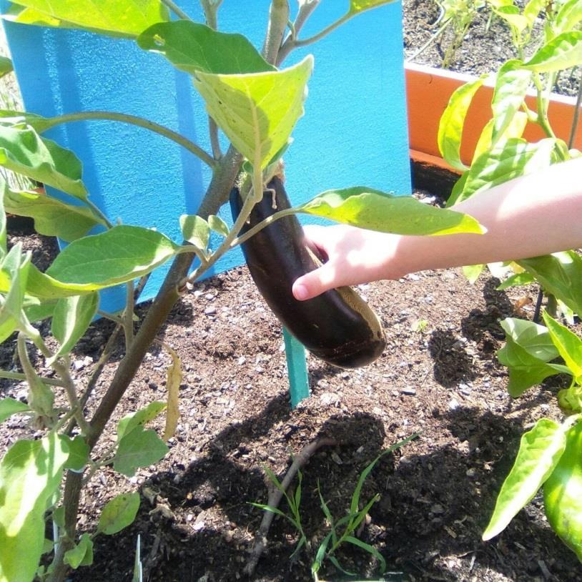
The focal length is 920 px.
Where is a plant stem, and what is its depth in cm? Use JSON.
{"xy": [133, 122], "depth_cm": 73.0}
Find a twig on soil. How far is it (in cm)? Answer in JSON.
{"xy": [277, 499], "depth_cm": 91.8}
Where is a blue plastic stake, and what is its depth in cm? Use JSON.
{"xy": [296, 369], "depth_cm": 99.0}
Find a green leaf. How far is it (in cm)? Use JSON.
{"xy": [387, 213], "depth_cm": 60.4}
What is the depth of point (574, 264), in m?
0.869
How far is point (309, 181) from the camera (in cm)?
130.6
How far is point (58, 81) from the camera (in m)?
0.995
